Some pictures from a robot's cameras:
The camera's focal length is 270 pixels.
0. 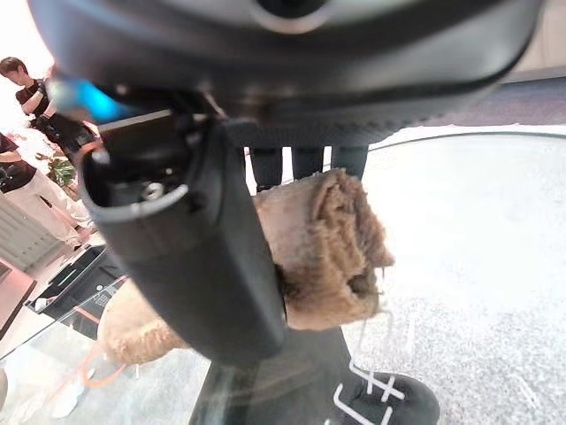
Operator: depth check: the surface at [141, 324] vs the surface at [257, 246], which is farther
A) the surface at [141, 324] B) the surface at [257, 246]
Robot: A
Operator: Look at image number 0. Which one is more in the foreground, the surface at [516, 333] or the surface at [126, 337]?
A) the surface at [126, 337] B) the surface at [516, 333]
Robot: A
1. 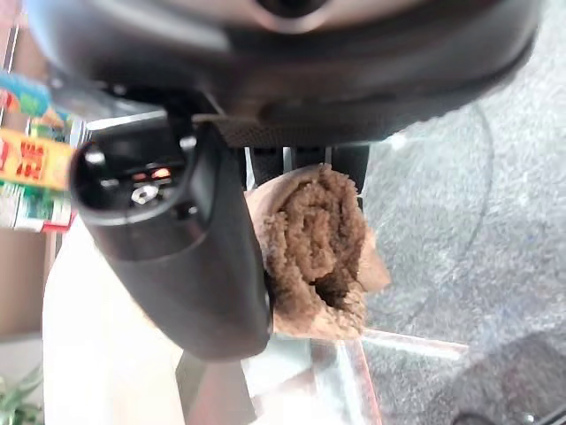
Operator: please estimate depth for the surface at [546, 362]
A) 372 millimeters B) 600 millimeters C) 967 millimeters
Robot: A
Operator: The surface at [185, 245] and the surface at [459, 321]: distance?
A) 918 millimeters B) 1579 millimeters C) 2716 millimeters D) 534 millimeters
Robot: D
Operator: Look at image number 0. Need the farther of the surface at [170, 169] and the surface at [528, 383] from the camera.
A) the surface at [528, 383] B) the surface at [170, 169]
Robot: A
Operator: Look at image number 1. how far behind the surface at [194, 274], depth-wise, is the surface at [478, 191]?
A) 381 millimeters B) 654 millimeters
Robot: A
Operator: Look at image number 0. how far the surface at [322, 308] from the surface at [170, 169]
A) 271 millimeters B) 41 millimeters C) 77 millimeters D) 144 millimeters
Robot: C
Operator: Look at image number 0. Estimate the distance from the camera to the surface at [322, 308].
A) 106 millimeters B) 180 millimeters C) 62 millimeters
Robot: A
